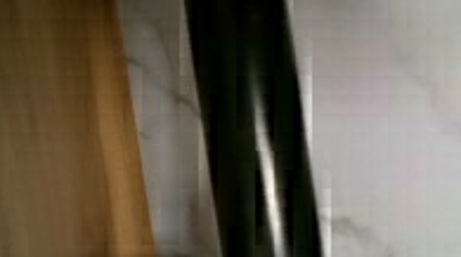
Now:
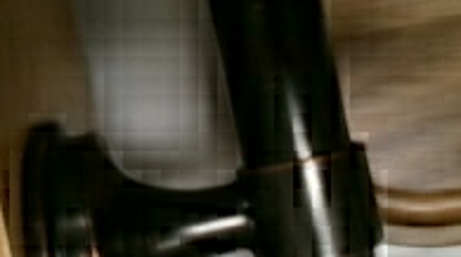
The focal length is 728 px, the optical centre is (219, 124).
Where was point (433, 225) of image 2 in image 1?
out of view
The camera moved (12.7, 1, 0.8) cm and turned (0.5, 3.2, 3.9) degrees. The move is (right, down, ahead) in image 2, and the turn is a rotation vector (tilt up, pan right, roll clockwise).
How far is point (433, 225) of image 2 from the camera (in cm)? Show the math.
Match in image 1: out of view, so can't triangulate
Estimated depth ≈ 20.8 cm
